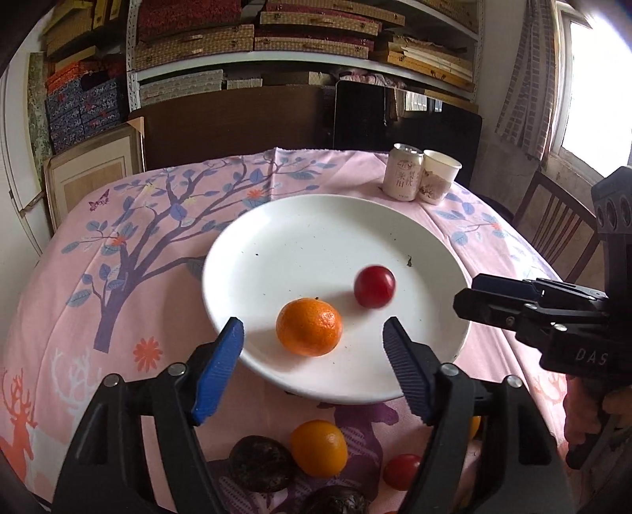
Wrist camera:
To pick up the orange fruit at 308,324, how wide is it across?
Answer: Around 45mm.
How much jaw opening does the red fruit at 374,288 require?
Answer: Around 36mm.
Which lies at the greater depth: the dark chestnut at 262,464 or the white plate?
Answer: The white plate.
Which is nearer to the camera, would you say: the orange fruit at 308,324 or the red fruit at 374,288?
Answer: The orange fruit.
